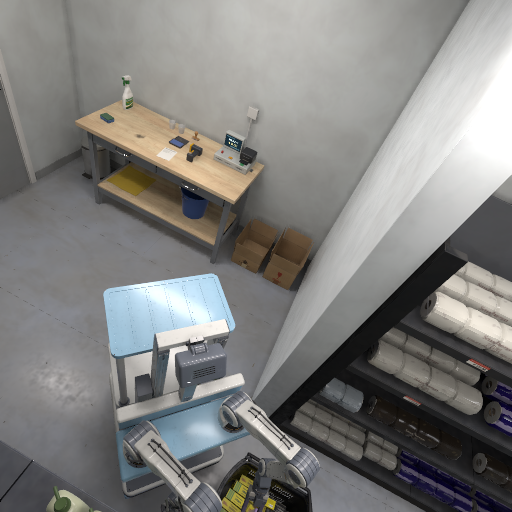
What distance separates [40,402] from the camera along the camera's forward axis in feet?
6.71

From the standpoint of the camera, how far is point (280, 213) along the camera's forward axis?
3125 mm

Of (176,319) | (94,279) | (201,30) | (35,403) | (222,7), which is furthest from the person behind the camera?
(94,279)

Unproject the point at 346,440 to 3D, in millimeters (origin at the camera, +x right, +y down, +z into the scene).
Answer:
(600, 1222, 2202)

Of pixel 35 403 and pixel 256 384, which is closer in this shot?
pixel 35 403

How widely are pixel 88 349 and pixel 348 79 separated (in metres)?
2.56

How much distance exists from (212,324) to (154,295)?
17.15 inches

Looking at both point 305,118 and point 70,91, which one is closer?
point 305,118

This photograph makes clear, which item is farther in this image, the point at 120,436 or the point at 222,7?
the point at 222,7

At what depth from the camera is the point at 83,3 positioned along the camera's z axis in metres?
2.58

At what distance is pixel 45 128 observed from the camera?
3018mm

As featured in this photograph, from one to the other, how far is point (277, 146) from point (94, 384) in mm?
2197

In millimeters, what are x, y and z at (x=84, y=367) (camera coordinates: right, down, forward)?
(-1155, 751, 2239)

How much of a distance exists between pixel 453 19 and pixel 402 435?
229.9cm

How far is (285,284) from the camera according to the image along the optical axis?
121.75 inches

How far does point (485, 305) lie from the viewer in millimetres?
1260

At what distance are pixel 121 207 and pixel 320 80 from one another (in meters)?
2.14

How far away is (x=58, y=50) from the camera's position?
2.77 metres

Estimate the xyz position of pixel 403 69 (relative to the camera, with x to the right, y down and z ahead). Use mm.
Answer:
(913, -1154, 2057)

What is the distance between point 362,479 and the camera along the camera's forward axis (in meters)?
2.24

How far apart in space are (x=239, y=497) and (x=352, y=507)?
0.81 meters

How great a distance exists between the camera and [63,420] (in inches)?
79.41

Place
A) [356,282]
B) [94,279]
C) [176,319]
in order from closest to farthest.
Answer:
[356,282], [176,319], [94,279]
